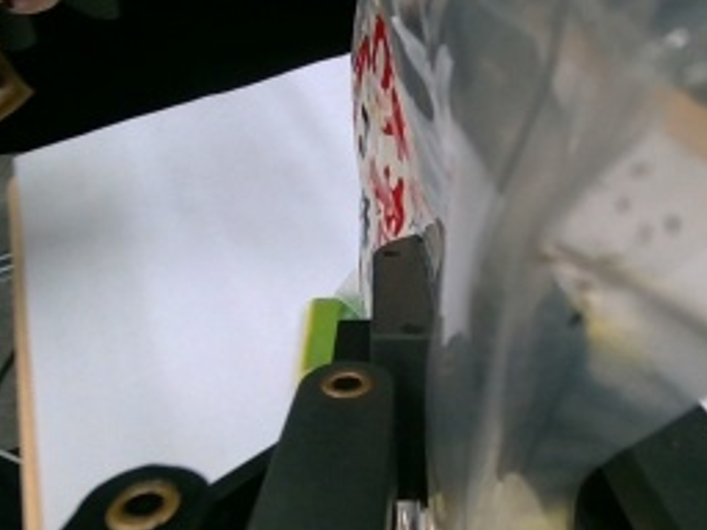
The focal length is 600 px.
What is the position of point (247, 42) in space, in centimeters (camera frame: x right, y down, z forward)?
(-15.5, -32.8, 88.6)

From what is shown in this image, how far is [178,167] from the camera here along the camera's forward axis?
0.522m

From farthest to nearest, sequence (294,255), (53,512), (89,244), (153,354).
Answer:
(89,244) → (294,255) → (153,354) → (53,512)

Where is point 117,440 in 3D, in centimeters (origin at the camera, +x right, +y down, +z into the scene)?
(-13.8, 10.3, 36.8)

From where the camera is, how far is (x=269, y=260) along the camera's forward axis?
442mm

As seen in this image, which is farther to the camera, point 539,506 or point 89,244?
point 89,244

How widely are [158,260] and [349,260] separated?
0.142m

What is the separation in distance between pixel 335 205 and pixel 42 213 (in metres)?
0.241

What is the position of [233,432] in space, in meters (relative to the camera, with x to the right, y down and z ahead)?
(-0.069, 0.097, 0.360)

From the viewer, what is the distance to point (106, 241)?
0.475m

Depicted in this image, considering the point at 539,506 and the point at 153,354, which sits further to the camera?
the point at 153,354

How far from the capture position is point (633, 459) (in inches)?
2.35

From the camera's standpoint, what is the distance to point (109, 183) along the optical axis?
51.9 centimetres

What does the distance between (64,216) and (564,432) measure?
50.7cm

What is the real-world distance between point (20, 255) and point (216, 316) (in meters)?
0.181

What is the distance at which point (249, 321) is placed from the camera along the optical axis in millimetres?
409

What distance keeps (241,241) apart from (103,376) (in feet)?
0.430

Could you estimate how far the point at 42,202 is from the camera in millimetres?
515

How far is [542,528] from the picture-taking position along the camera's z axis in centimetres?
6.7

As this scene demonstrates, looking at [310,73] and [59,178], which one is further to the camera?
[310,73]

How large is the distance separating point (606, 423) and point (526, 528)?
0.015m

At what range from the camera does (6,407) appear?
121.8cm

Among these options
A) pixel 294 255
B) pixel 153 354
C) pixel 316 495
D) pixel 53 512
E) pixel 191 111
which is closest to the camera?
pixel 316 495
